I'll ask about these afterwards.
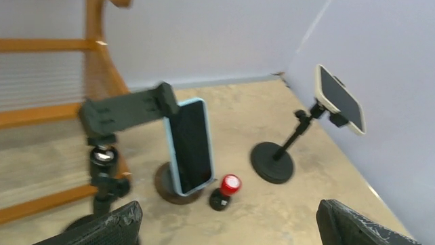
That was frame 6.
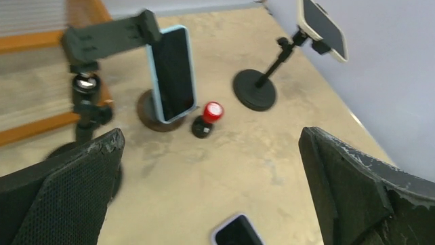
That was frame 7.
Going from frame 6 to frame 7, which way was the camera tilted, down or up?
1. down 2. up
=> 1
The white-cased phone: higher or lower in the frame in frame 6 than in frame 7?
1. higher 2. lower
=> 2
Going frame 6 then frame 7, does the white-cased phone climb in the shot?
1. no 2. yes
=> 2
